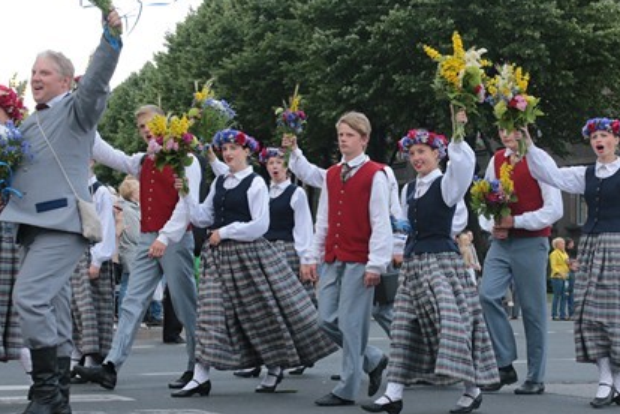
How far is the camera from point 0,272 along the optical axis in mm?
10241

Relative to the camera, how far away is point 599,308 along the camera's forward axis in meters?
11.6

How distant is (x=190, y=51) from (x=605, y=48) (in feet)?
71.8

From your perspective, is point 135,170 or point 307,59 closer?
point 135,170

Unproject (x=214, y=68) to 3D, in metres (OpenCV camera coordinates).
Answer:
(-3.25, -4.73, 51.83)

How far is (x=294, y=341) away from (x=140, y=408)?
5.41 feet

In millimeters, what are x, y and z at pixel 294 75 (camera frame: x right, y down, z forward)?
(-477, -3972, 45914)

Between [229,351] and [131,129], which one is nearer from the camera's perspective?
[229,351]

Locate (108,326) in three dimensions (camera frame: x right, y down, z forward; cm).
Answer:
(-170, 101, 1294)

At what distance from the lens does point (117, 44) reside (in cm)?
909

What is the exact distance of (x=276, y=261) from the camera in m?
11.9

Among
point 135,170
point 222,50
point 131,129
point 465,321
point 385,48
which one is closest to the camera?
point 465,321

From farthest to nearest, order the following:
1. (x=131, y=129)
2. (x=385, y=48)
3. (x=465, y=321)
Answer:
(x=131, y=129) > (x=385, y=48) > (x=465, y=321)

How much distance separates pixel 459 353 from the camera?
34.1ft

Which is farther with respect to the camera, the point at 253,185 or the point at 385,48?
the point at 385,48

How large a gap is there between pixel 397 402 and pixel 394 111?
31779 mm

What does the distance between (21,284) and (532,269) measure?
15.9ft

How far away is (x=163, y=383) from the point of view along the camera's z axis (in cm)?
1309

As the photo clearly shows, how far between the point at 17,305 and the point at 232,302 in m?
2.83

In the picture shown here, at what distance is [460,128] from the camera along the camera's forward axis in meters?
10.3

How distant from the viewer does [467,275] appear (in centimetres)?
1079

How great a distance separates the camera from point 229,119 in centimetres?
1229

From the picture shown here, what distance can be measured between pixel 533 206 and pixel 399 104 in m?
29.5
